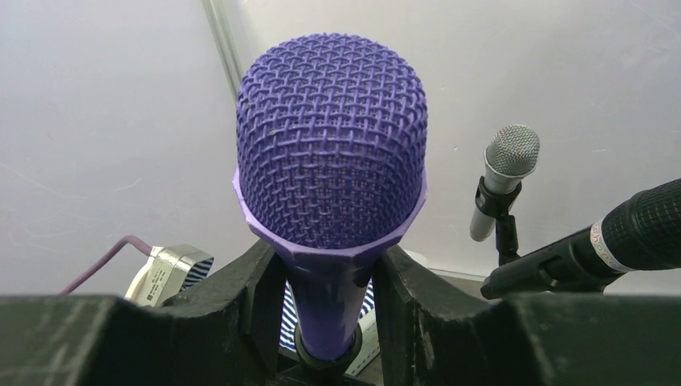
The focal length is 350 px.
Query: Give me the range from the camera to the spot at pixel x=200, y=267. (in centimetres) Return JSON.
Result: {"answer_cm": 23.5}
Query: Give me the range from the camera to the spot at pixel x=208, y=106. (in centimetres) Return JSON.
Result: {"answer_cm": 76.8}
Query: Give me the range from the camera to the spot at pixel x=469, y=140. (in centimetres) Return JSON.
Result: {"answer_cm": 56.8}
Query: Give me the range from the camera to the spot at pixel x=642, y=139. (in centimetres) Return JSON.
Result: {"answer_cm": 43.7}
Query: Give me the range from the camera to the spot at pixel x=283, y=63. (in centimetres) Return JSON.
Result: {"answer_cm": 7.6}
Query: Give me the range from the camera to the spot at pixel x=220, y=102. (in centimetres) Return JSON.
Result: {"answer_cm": 79.0}
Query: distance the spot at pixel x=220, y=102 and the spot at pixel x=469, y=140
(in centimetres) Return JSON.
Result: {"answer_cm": 54.5}
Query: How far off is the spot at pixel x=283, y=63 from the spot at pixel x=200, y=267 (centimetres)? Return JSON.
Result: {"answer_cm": 19.4}
